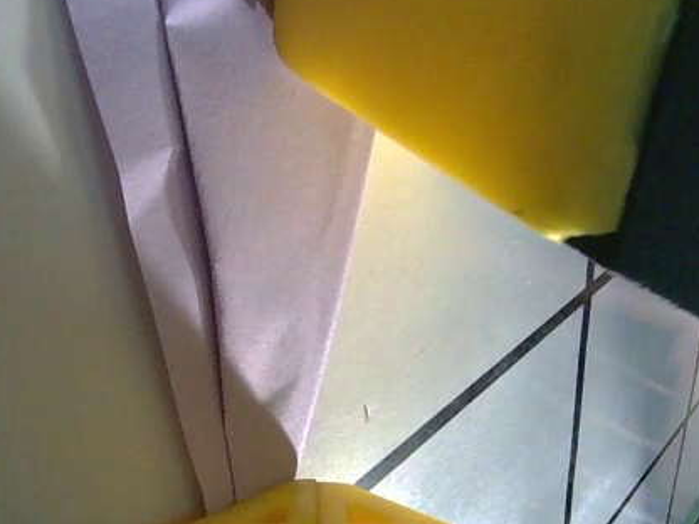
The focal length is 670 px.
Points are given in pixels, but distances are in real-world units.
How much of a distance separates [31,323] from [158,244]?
0.014m

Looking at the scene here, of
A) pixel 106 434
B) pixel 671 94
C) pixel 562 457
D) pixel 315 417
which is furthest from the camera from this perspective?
pixel 562 457

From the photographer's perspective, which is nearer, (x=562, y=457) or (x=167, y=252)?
(x=167, y=252)

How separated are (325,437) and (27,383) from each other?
0.046m

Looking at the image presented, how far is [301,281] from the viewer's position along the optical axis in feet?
0.273

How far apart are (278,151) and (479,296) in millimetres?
56

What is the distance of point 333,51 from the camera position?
0.064 metres

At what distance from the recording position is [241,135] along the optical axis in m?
0.071

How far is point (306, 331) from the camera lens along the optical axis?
3.39 inches

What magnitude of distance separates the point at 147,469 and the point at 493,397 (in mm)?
79

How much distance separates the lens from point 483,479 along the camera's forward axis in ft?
0.455

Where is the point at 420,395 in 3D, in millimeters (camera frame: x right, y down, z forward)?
(12, 22, 112)

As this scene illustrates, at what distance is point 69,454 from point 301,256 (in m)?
0.035

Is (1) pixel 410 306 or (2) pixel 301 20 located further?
(1) pixel 410 306

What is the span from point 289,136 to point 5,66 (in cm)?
3.2

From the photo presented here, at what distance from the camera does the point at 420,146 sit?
5.9 centimetres

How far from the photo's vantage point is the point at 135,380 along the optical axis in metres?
0.068

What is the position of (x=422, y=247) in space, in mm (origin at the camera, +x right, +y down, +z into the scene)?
(11, -2, 101)

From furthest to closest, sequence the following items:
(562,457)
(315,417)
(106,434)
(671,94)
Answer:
(562,457), (315,417), (106,434), (671,94)

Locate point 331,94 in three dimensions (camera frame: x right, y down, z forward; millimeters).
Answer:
(-2, -16, 66)

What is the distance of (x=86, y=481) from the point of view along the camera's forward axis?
6.6 cm

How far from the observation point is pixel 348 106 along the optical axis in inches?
2.53

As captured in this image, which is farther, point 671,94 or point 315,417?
point 315,417
